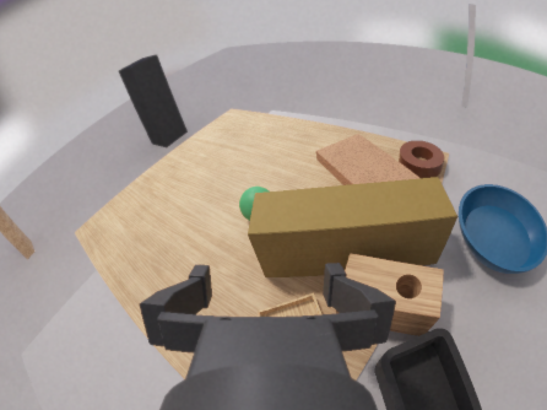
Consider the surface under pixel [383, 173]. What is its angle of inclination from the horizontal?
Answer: 0 deg.
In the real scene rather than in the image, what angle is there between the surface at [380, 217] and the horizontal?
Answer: 2 deg.
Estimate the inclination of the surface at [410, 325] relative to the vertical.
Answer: 0 deg.
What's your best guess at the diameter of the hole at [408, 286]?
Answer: 21 millimetres.
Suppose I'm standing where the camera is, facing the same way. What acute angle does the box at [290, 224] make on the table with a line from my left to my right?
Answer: 5 deg.
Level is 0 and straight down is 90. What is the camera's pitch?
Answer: 44 deg.
